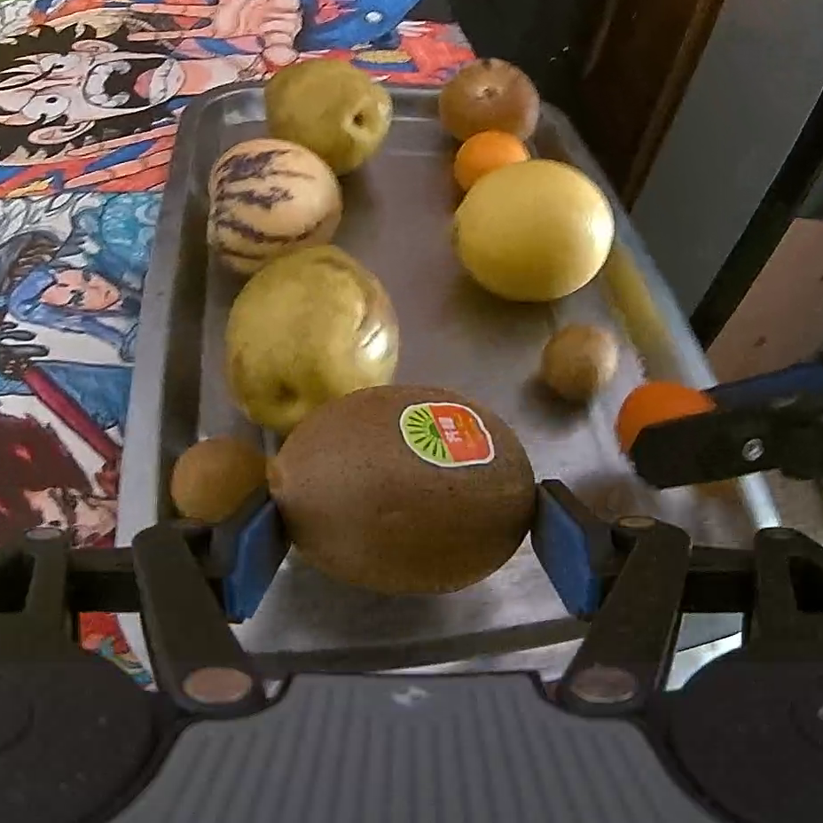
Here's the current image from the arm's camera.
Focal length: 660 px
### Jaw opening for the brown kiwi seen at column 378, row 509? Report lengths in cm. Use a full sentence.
The brown kiwi seen at column 378, row 509 is roughly 5.5cm across.

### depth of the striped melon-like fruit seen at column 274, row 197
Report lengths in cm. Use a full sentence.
From where the picture was taken, the striped melon-like fruit seen at column 274, row 197 is about 21.9cm away.

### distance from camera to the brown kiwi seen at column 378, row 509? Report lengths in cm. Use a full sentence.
The brown kiwi seen at column 378, row 509 sits 12.4cm from the camera.

